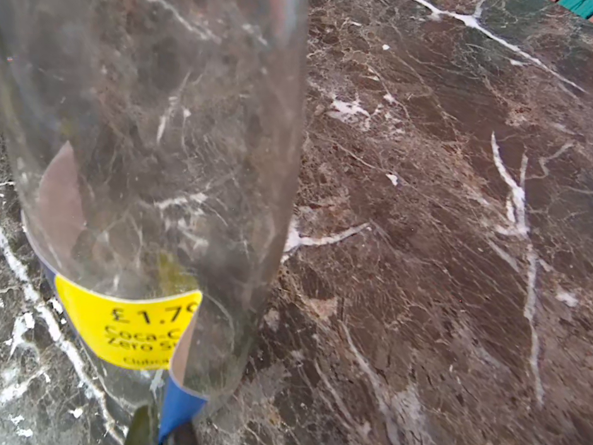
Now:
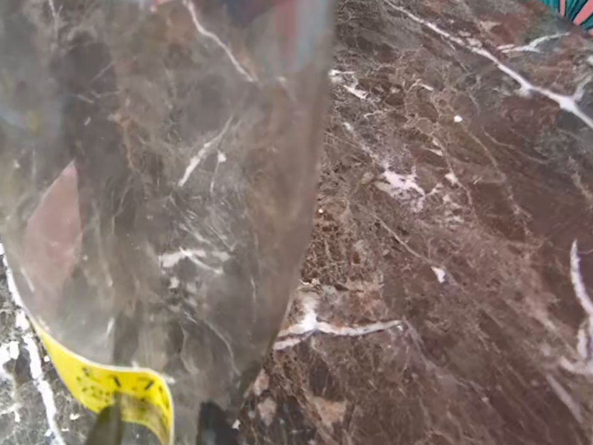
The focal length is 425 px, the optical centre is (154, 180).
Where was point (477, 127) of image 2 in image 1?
[403, 51]
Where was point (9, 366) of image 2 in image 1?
[28, 335]
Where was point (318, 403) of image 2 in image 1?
[313, 304]
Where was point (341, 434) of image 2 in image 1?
[337, 324]
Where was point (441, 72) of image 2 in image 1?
[365, 9]
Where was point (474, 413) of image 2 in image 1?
[438, 283]
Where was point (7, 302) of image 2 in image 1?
[11, 279]
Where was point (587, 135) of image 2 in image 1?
[489, 45]
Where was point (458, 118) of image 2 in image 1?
[386, 46]
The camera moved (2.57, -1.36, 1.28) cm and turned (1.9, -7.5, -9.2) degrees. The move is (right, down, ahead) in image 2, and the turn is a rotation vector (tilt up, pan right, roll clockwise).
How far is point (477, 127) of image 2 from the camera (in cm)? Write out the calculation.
Match in image 1: (403, 51)
Lens distortion: small, but non-square pixels can throw off triangulation
Depth ≈ 30.5 cm
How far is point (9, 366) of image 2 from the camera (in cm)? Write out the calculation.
Match in image 1: (28, 335)
Lens distortion: small, but non-square pixels can throw off triangulation
Depth ≈ 22.1 cm
